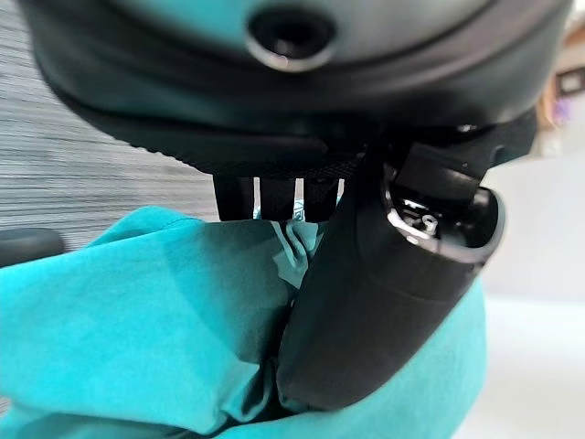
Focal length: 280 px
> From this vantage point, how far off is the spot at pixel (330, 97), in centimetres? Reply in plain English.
Along the camera's viewing axis, the spot at pixel (330, 97) is 5 centimetres out.
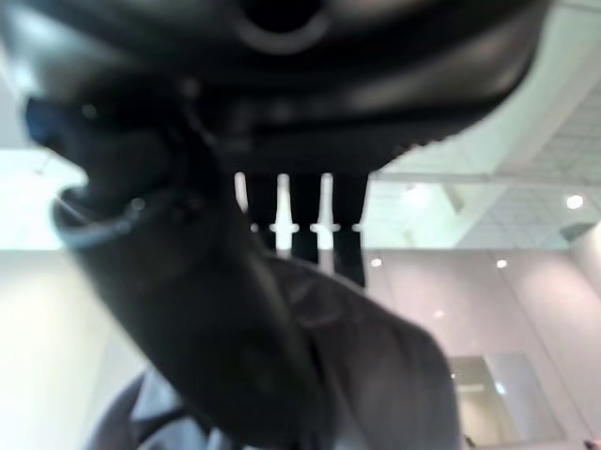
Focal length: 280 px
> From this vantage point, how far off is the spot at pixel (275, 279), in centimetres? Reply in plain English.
Along the camera's viewing axis, the spot at pixel (275, 279) is 7 centimetres out.
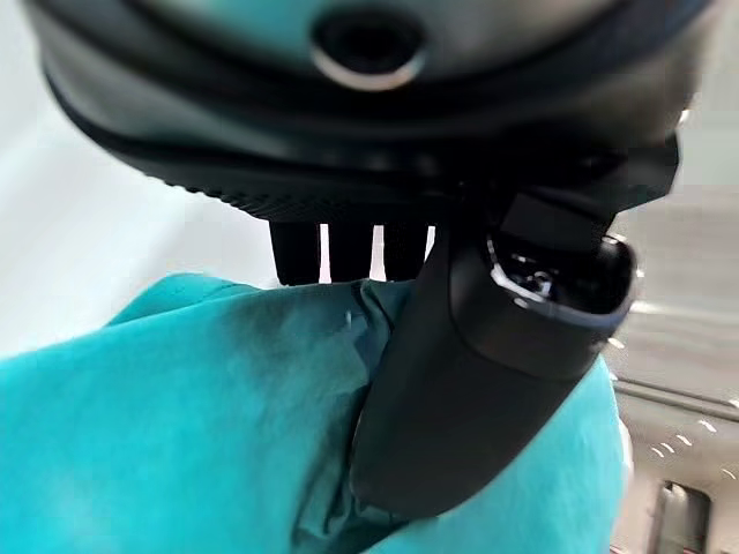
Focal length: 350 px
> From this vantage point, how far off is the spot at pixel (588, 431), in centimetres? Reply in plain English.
Along the camera's viewing axis, the spot at pixel (588, 431) is 11 centimetres out.
